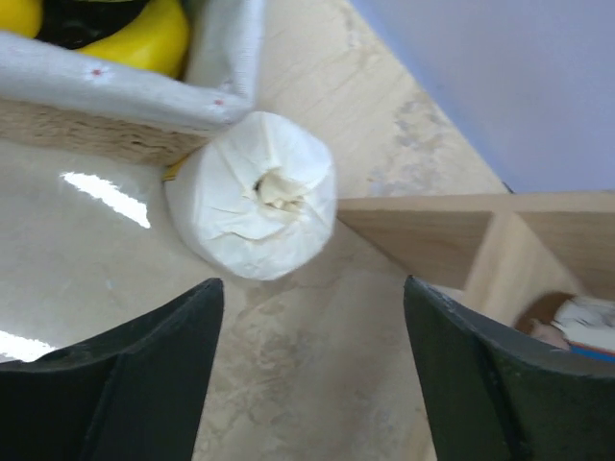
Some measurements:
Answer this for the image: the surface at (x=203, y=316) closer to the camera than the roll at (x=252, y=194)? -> yes
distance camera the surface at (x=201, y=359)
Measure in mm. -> 118 mm
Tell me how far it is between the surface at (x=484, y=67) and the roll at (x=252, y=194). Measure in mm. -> 342 mm
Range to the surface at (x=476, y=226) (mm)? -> 276 mm
